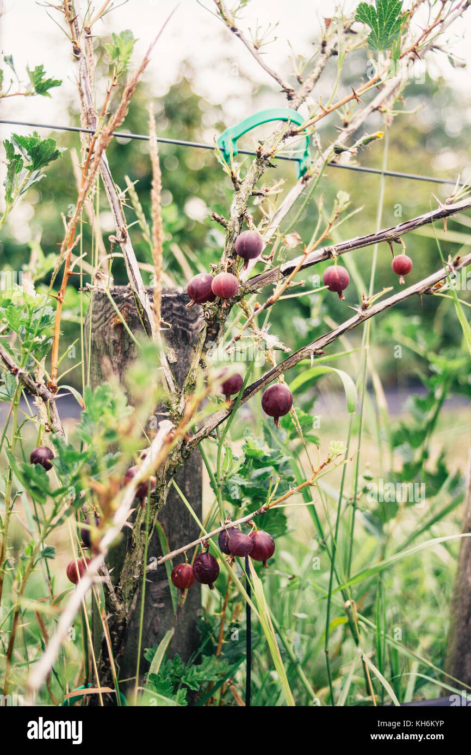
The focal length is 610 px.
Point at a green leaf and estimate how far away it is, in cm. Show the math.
Pixel: (37, 149)
Edge pixels: (11, 139), (56, 158)
Size in pixels = sqrt((56 - 11)^2 + (158 - 139)^2) = 49 px
True size ≈ 2.8 cm
Distance = focal length * true size / size in pixels = 610 * 2.8 / 49 = 34.9 cm
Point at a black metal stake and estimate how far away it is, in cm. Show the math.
Pixel: (248, 637)
Edge pixels: (246, 555), (248, 706)
Size in pixels = sqrt((248 - 246)^2 + (706 - 555)^2) = 151 px
True size ≈ 9.5 cm
Distance = focal length * true size / size in pixels = 610 * 9.5 / 151 = 38.4 cm
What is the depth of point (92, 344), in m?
0.443
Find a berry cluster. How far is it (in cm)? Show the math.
Pixel: (228, 547)
Edge pixels: (172, 581), (270, 534)
Size in pixels = sqrt((270 - 172)^2 + (581 - 534)^2) = 109 px
True size ≈ 6.4 cm
Distance = focal length * true size / size in pixels = 610 * 6.4 / 109 = 35.8 cm
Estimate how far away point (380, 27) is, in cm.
34.5
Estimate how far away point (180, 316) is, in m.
0.434
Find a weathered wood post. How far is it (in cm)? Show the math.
Pixel: (188, 476)
Edge pixels: (125, 286), (146, 667)
Size in pixels = sqrt((146 - 125)^2 + (667 - 286)^2) = 382 px
True size ≈ 27.2 cm
Distance = focal length * true size / size in pixels = 610 * 27.2 / 382 = 43.4 cm
